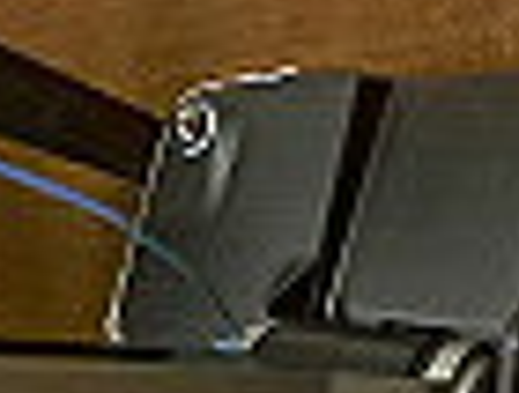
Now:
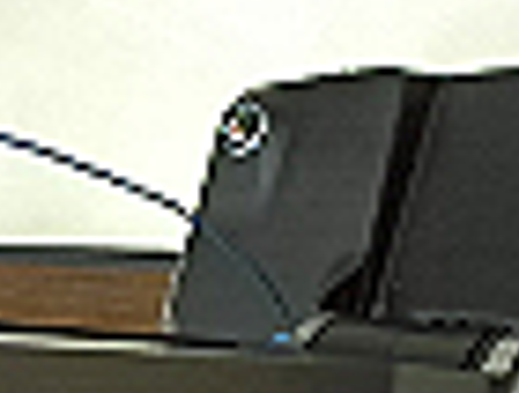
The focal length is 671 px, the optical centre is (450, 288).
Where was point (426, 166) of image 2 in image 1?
[377, 170]
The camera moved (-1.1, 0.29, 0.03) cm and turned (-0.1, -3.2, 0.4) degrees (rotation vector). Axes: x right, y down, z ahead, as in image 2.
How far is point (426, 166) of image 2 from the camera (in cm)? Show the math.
Match in image 1: (377, 170)
Lens distortion: small
Without the rotation = (377, 170) rotated by (0.1, 3.2, -0.4) degrees = (414, 170)
Parallax in x = 414 - 426 = -12 px
Pixels from centre = 414 - 450 = -36 px
Depth = (focal length * move right - pixels from centre * move ahead) / parallax = (671 * (-1.1) - (-36) * 0.03) / (-12) = (-738.1 - (-1.08)) / (-12) = -737.02 / (-12) = 61.4 cm
